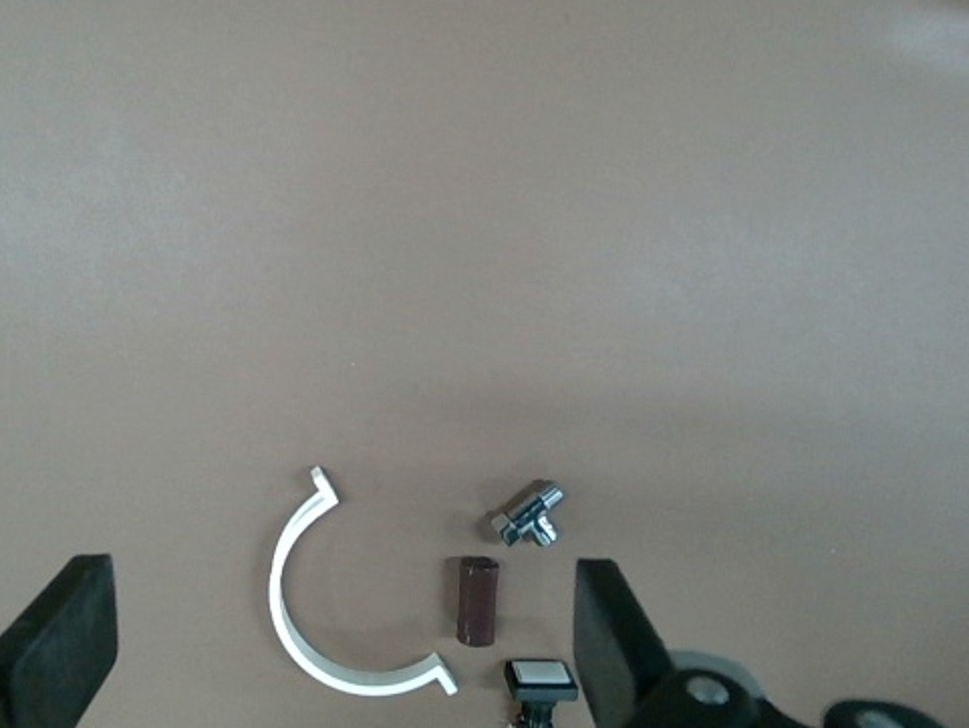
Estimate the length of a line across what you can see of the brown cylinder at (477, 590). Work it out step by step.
Actual span ~ 6.6 cm
Edge pixels: (476, 646), (479, 557)
Apparent span = sqrt((479 - 476)**2 + (646 - 557)**2) = 89 px
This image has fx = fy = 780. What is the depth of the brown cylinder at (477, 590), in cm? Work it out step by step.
Distance = focal length * actual span / apparent span = 780 * 6.6 / 89 = 57.8 cm
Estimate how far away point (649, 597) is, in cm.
62.8
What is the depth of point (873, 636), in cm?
64.7
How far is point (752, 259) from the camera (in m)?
0.63
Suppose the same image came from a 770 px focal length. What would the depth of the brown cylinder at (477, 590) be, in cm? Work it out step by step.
Distance = focal length * actual span / apparent span = 770 * 6.6 / 89 = 57.1 cm
